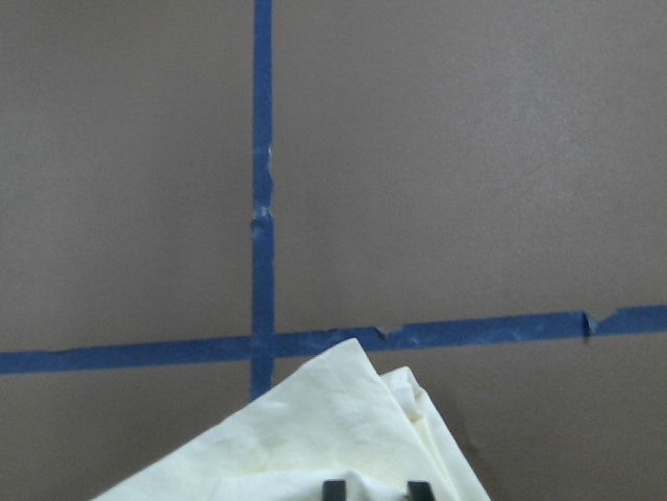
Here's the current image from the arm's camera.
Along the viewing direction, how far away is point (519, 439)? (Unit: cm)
17.0 centimetres
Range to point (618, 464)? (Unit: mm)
163 millimetres
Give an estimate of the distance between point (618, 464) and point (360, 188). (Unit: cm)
14.2 centimetres
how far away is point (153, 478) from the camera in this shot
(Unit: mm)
171 millimetres
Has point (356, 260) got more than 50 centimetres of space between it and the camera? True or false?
false
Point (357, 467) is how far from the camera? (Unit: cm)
16.3 centimetres
